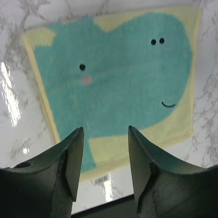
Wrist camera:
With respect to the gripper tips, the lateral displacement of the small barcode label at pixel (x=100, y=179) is 1 cm left.
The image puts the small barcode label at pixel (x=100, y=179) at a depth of 32 cm.
